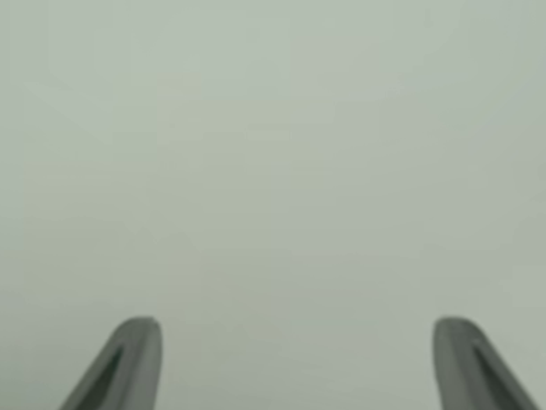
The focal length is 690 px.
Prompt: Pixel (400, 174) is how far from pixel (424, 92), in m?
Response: 0.074m

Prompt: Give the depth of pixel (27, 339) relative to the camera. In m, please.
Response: 0.680m

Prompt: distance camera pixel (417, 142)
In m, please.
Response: 0.617m

